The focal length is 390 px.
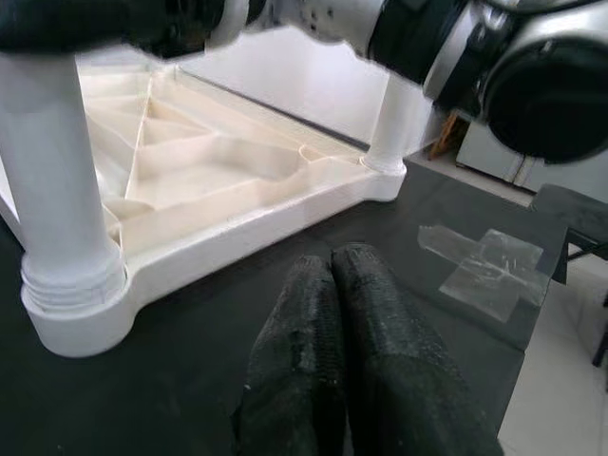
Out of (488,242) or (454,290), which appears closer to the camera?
(454,290)

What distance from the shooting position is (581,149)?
18.2cm

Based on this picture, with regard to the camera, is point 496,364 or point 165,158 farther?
point 165,158

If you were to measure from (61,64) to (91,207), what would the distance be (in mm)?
72

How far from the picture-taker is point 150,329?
248mm

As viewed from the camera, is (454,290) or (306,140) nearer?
(454,290)

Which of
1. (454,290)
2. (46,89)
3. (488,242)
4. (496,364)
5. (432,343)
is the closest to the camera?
(432,343)

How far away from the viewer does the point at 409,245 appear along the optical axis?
37.3 cm

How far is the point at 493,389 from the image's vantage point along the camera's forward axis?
256 mm

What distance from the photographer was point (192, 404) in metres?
0.214

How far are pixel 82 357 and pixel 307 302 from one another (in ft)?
0.701

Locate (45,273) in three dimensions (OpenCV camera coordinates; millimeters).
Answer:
(-135, 24, 196)

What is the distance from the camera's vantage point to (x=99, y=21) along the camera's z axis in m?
0.145

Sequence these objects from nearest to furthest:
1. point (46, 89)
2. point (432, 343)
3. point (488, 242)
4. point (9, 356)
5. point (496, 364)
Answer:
point (432, 343) < point (46, 89) < point (9, 356) < point (496, 364) < point (488, 242)

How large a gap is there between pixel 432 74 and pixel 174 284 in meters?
0.214

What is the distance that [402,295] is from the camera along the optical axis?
7.1cm

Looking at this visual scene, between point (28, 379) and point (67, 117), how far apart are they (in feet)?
0.477

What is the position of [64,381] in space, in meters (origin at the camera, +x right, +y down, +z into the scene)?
(-0.136, 0.086, 0.212)

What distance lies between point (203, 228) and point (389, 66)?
176 mm

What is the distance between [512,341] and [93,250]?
0.296m

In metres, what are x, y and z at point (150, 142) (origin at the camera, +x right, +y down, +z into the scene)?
(-0.173, -0.092, 0.421)

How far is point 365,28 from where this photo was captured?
0.220 m

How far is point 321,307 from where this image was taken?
7.0 centimetres
